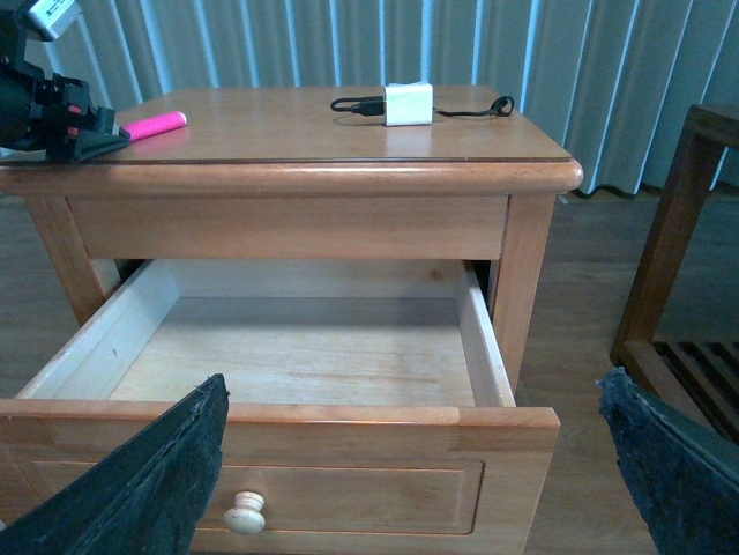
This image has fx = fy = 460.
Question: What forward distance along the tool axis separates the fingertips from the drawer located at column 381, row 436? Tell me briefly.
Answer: 10.7 cm ahead.

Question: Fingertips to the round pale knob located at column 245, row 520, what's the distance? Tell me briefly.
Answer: About 23.1 cm straight-line.

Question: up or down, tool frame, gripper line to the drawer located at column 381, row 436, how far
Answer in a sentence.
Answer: I'd say 13.6 cm down.

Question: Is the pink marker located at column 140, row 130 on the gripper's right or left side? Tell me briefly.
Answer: Looks like left.

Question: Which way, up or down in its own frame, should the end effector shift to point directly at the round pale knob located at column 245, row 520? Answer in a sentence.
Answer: Shift down.

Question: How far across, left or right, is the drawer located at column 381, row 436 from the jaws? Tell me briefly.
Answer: Should be 0.2 cm left.

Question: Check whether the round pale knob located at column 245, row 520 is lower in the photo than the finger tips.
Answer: Yes.

